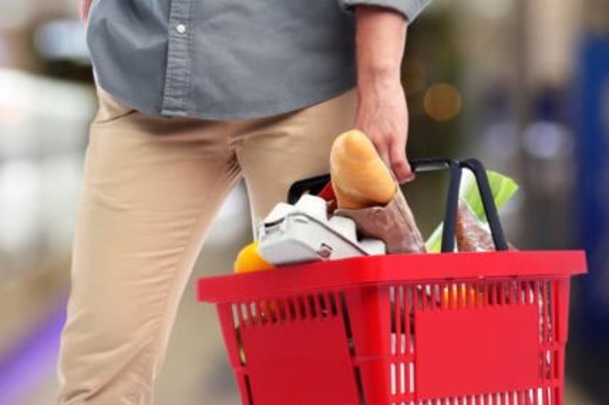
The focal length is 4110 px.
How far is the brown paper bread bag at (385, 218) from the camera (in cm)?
522.4
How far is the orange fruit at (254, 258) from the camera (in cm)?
526.3
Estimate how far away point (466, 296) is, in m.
5.222
